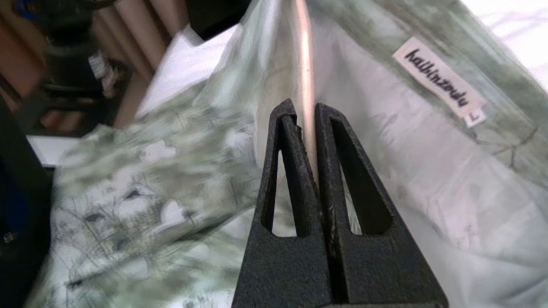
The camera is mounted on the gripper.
1. Say the depth of the spot at pixel (x=4, y=10).
1229 mm
2. Would you say the spot at pixel (x=183, y=285) lies more than 100 mm from where the camera is? Write 1 for yes and 0 for no.
1
3. Which of the spot at pixel (x=82, y=217) and the spot at pixel (x=157, y=0) is the camera farther from?
the spot at pixel (x=157, y=0)
